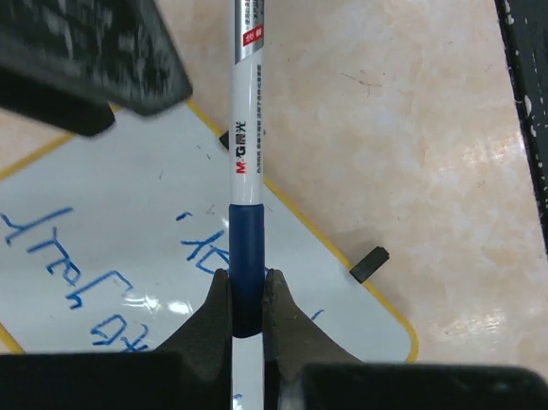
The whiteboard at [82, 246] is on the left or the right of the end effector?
left
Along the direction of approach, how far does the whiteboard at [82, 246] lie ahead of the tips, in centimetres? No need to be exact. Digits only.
8
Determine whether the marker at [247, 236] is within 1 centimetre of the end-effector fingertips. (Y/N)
N
